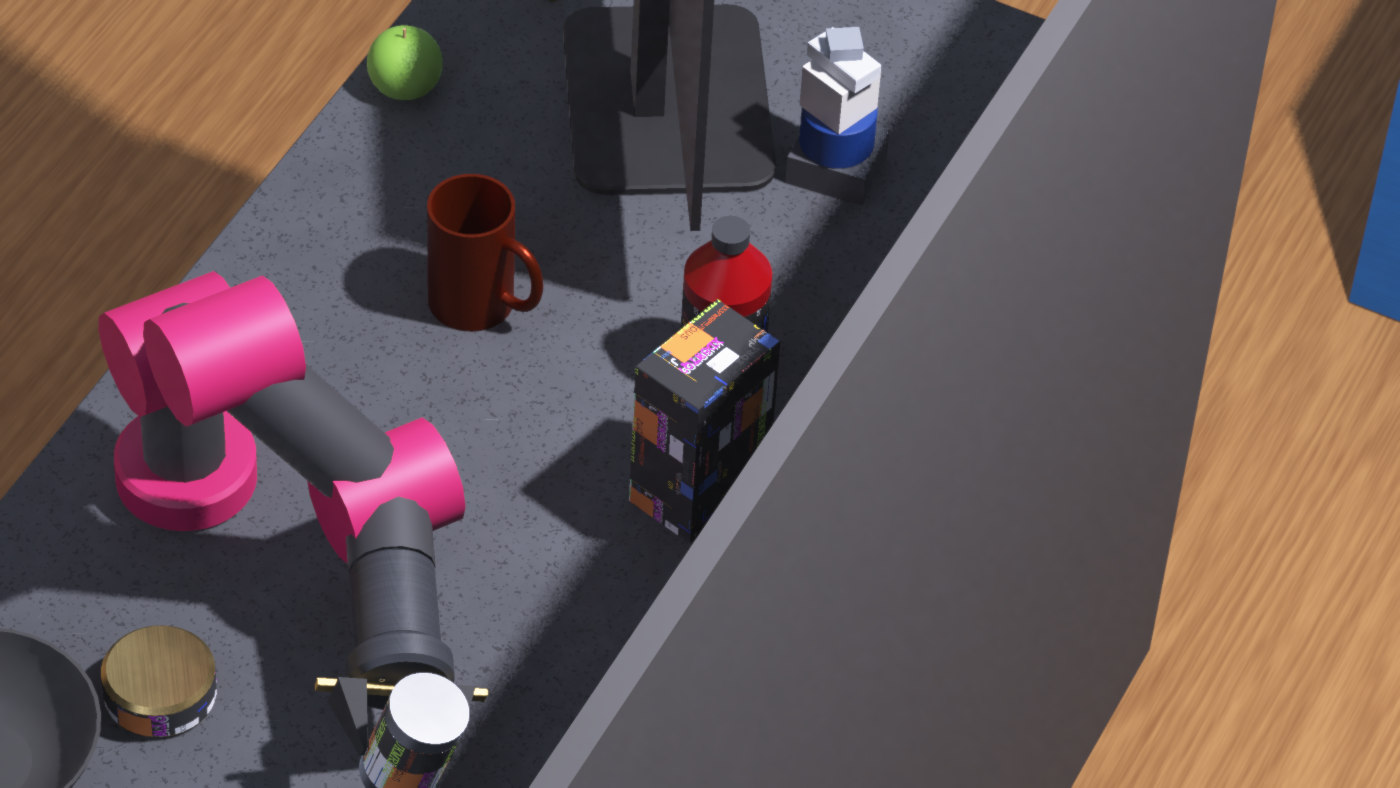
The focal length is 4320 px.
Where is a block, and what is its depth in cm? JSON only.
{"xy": [844, 44], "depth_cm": 352.8}
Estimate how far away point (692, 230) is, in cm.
344.5
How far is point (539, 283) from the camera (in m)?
3.450
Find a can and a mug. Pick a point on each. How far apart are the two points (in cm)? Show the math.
Can: pixel (159, 681), depth ~ 321.4 cm
Mug: pixel (475, 254), depth ~ 343.7 cm
Offset across the image ~ 39.5 cm
Depth offset = 343.7 - 321.4 = 22.3 cm
Distance = sqrt(offset across the image**2 + depth offset**2) = sqrt(39.5**2 + 22.3**2) = 45.4 cm
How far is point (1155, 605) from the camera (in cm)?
425.1
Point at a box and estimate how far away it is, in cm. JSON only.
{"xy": [700, 416], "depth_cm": 325.7}
